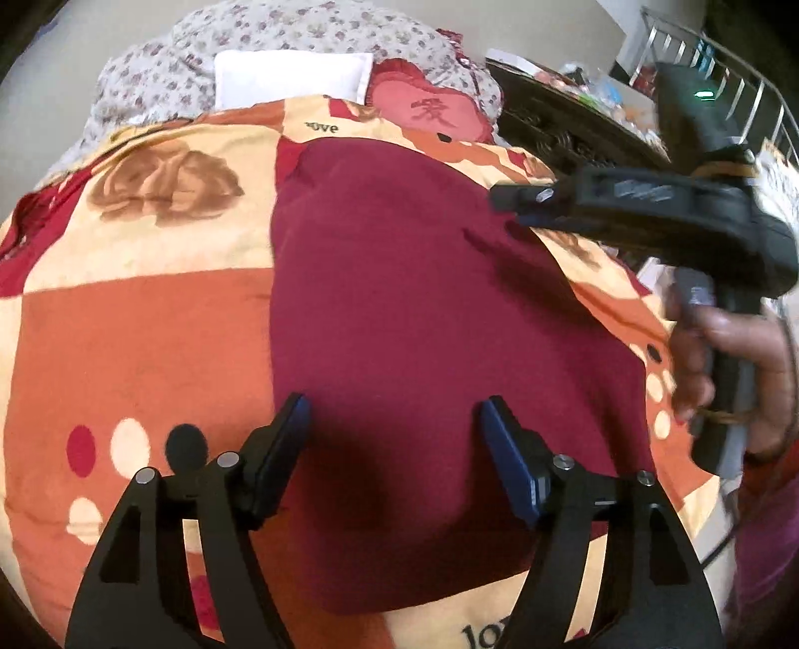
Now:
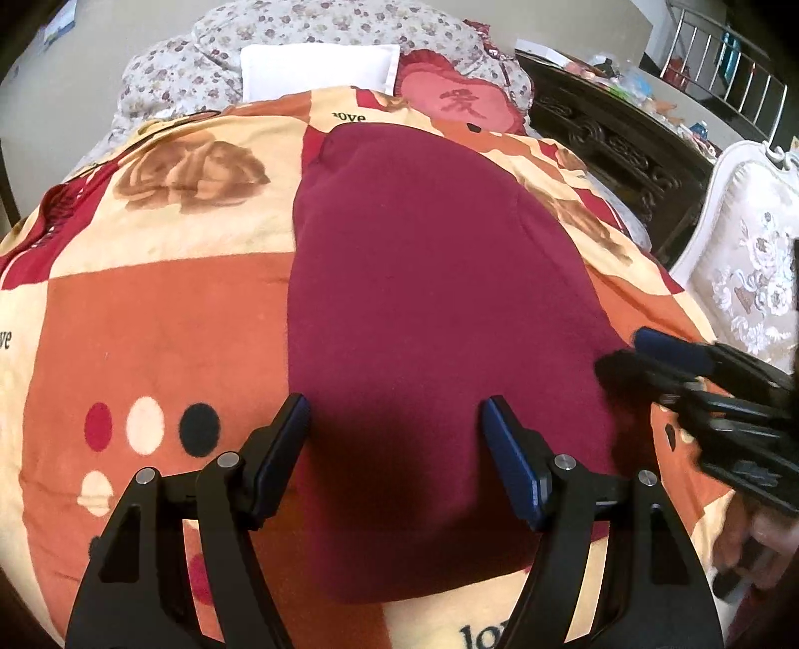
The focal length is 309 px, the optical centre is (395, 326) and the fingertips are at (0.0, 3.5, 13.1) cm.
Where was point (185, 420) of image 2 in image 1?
[170, 442]
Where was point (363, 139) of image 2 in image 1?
[340, 153]
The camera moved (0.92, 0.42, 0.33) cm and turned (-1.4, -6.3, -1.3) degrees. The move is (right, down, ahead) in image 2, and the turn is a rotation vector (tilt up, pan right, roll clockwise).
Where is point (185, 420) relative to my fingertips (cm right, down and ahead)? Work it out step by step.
Same point in image 1: (170, 442)
Lens distortion: too large to triangulate
Depth by eye ≈ 13.6 cm
Right of the camera ≈ -11.7 cm
Down from the camera ≈ 5.2 cm
Offset = (right, down, depth) − fingertips = (-11.7, 5.2, 13.6) − (0.0, 3.5, 13.1) = (-11.7, 1.7, 0.5) cm
Between the fingers? no
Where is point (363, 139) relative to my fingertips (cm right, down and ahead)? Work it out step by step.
Same point in image 1: (340, 153)
Lens distortion: too large to triangulate
Depth by eye ≈ 18.5 cm
Right of the camera ≈ -2.2 cm
Down from the camera ≈ -13.0 cm
Offset = (right, down, depth) − fingertips = (-2.2, -13.0, 18.5) − (0.0, 3.5, 13.1) = (-2.2, -16.5, 5.4) cm
Between the fingers? no
